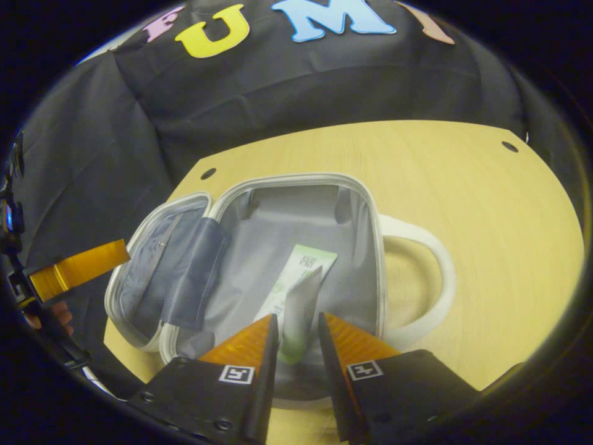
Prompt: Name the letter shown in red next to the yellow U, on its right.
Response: That letter is a blue M, not red.

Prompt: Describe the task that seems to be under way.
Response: The gripper seems to be putting a tube into an open case or taking it out.

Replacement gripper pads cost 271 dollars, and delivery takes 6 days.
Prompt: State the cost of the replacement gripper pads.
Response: 271 dollars

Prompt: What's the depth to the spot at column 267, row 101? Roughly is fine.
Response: 597 mm.

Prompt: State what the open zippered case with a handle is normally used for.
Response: Storing and carrying small items

